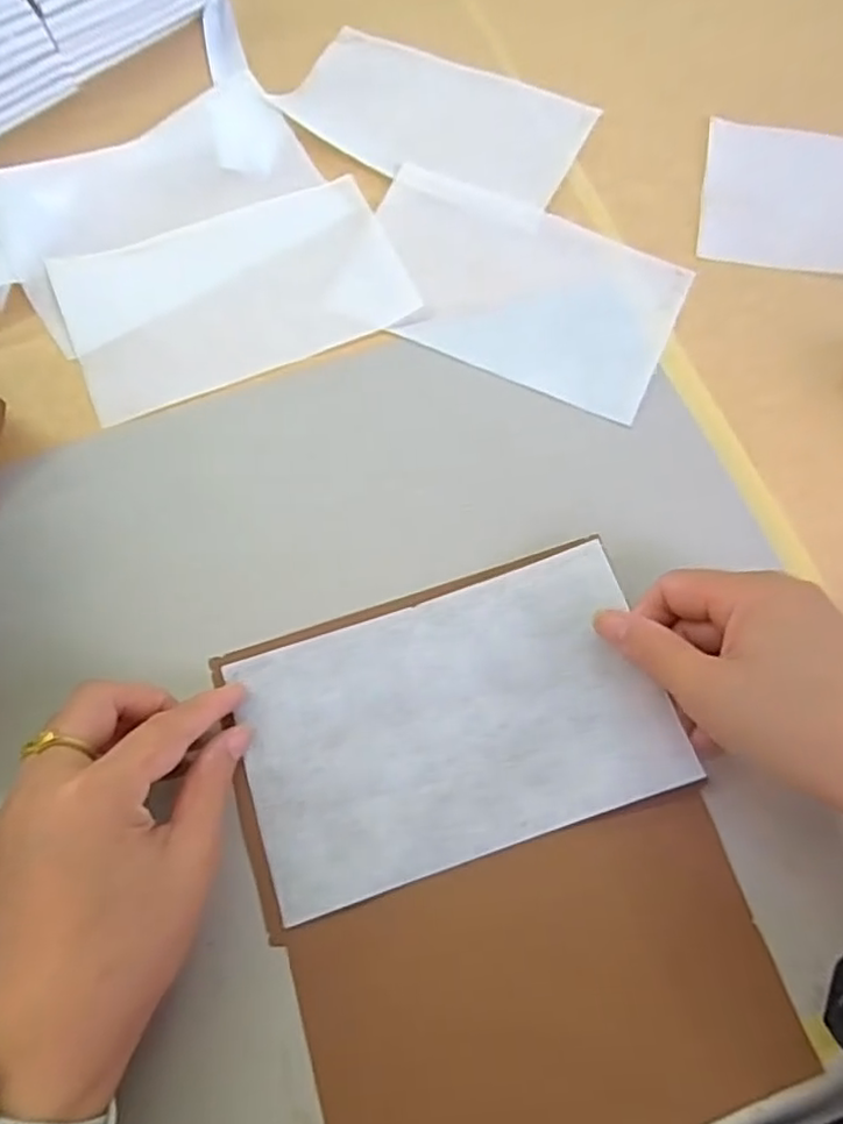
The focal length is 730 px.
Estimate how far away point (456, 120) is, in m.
0.435
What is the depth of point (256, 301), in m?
0.395
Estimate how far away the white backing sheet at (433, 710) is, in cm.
31.3
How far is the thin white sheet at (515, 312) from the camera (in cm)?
39.6
